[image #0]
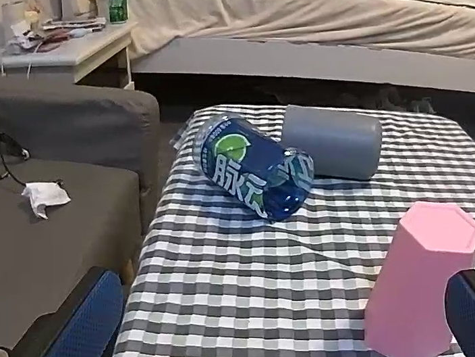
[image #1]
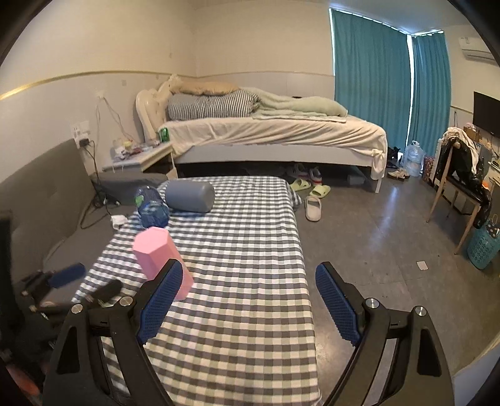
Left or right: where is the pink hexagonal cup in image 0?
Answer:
right
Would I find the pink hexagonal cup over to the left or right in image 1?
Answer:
left
